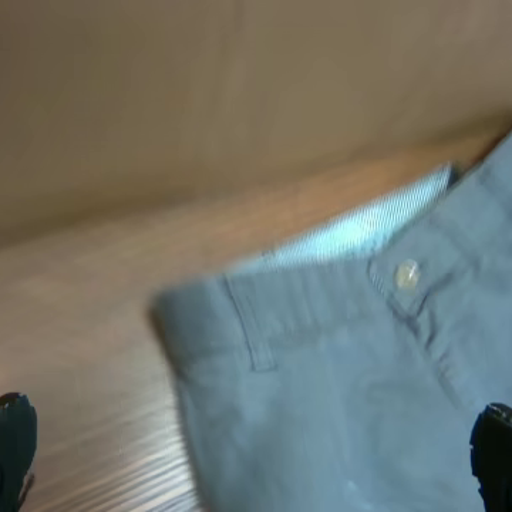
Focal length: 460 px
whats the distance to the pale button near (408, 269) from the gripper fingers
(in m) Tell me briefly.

roughly 0.220 m

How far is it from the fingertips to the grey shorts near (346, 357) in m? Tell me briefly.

Approximately 0.178 m.

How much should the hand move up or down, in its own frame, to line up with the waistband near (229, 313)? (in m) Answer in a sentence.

For the arm to point straight at the waistband near (229, 313), its up/down shift in the end effector's frame is 0.069 m down.

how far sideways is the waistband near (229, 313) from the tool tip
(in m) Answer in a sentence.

It comes to 0.015 m left.

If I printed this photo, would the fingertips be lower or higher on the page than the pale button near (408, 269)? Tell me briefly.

In the photo, the fingertips appear lower than the pale button near (408, 269).

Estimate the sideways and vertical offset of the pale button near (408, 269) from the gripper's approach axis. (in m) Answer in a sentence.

The in-plane displacement from the gripper axis to the pale button near (408, 269) amounts to 0.095 m right and 0.063 m down.

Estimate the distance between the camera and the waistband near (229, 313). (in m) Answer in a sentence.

The camera is 0.256 m from the waistband near (229, 313).

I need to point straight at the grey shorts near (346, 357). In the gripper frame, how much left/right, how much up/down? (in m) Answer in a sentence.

The sideways and vertical offset from the gripper's axis to the grey shorts near (346, 357) is 0.051 m right and 0.096 m down.

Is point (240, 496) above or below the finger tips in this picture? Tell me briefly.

Point (240, 496) appears below the finger tips in the picture.

